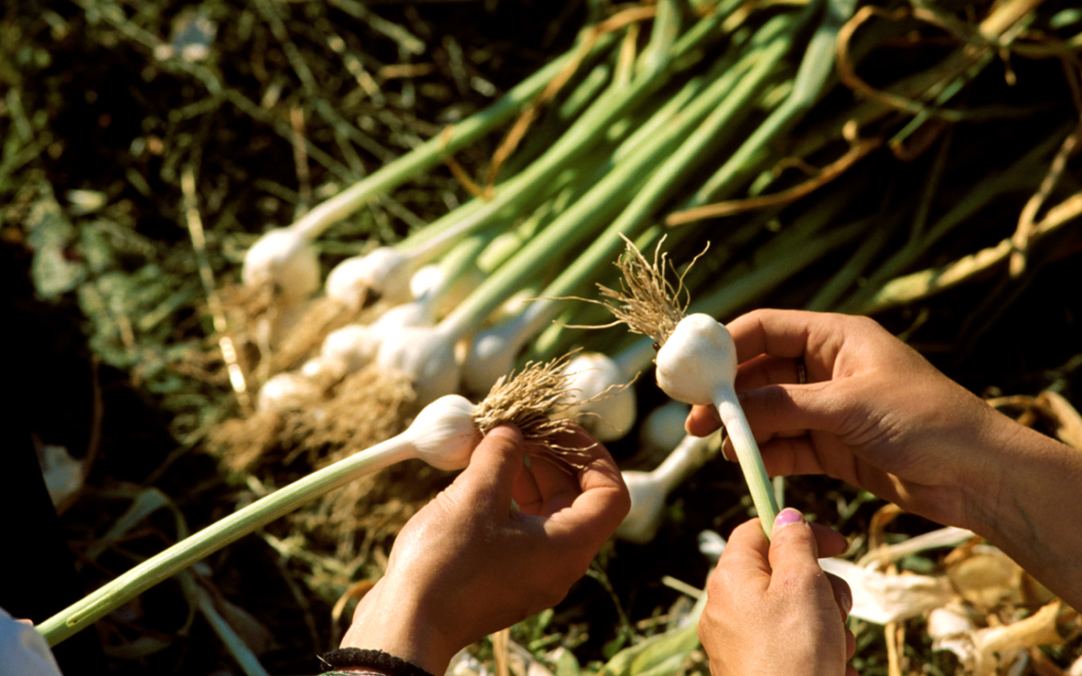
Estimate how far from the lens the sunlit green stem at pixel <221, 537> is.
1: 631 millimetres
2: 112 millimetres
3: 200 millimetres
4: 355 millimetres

1

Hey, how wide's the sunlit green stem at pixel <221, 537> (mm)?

13 millimetres

